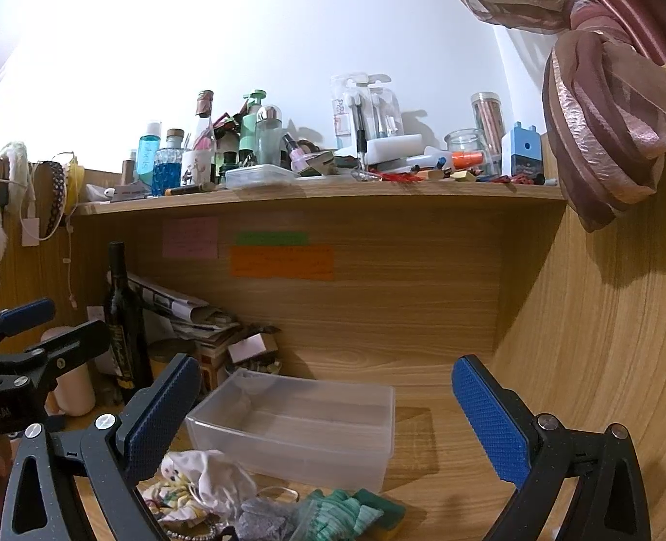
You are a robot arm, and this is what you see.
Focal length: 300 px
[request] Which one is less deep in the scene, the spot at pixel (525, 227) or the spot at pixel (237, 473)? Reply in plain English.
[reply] The nearer to the camera, of the spot at pixel (525, 227) and the spot at pixel (237, 473), is the spot at pixel (237, 473).
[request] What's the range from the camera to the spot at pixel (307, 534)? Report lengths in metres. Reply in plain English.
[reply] The distance from the camera to the spot at pixel (307, 534) is 0.19 meters.
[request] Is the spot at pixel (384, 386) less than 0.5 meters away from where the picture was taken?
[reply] Yes
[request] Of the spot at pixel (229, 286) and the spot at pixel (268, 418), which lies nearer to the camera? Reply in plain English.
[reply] Of the two, the spot at pixel (229, 286) and the spot at pixel (268, 418), the one nearest the camera is the spot at pixel (268, 418).
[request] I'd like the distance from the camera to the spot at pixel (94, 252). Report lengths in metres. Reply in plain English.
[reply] From where the picture was taken, the spot at pixel (94, 252) is about 0.46 meters away.
